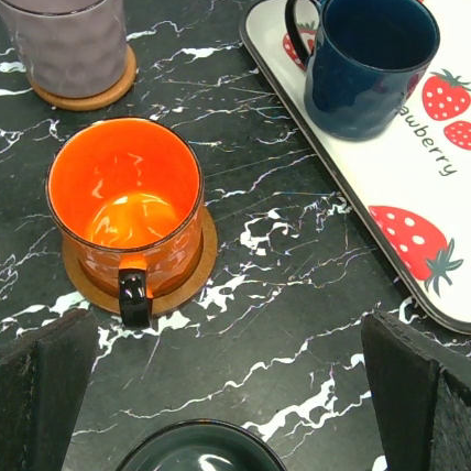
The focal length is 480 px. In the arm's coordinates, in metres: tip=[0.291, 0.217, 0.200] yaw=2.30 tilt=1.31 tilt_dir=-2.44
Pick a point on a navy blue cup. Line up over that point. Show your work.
Navy blue cup: at (369, 42)
Where the gripper would land: (207, 407)
Offset right in the image ≈ 0.122 m
Offset up in the image ≈ 0.280 m
Image right, in the arm's axes = (cos(yaw), sin(yaw)) = (cos(2.30), sin(2.30)) = (-0.666, 0.746)
Image up, in the arm's axes = (-sin(yaw), cos(yaw)) = (-0.746, -0.666)
Move = offset right × image right + offset up × image up = 0.122 × (-0.666, 0.746) + 0.280 × (-0.746, -0.666) = (-0.290, -0.095) m
New position = tip + move = (0.291, 0.217) + (-0.290, -0.095) = (0.001, 0.122) m
Length of the move = √((-0.290)² + (-0.095)²) = 0.305 m
Lined up already (within 0.02 m)? 0.305 ≥ 0.02, so no
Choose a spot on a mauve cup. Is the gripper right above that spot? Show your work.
Mauve cup: at (67, 33)
Where the gripper would land: (207, 407)
Offset right in the image ≈ -0.105 m
Offset up in the image ≈ 0.232 m
Image right, in the arm's axes = (cos(yaw), sin(yaw)) = (cos(2.30), sin(2.30)) = (-0.666, 0.746)
Image up, in the arm's axes = (-sin(yaw), cos(yaw)) = (-0.746, -0.666)
Move = offset right × image right + offset up × image up = -0.105 × (-0.666, 0.746) + 0.232 × (-0.746, -0.666) = (-0.103, -0.233) m
New position = tip + move = (0.291, 0.217) + (-0.103, -0.233) = (0.188, -0.016) m
Length of the move = √((-0.103)² + (-0.233)²) = 0.255 m
Lined up (within 0.02 m)? 0.255 ≥ 0.02, so no
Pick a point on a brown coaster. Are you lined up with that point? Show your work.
Brown coaster: at (94, 102)
Where the gripper would land: (207, 407)
Offset right in the image ≈ -0.100 m
Offset up in the image ≈ 0.237 m
Image right, in the arm's axes = (cos(yaw), sin(yaw)) = (cos(2.30), sin(2.30)) = (-0.666, 0.746)
Image up, in the arm's axes = (-sin(yaw), cos(yaw)) = (-0.746, -0.666)
Move = offset right × image right + offset up × image up = -0.100 × (-0.666, 0.746) + 0.237 × (-0.746, -0.666) = (-0.110, -0.232) m
New position = tip + move = (0.291, 0.217) + (-0.110, -0.232) = (0.181, -0.015) m
Length of the move = √((-0.110)² + (-0.232)²) = 0.257 m
Lined up (within 0.02 m)? 0.257 ≥ 0.02, so no
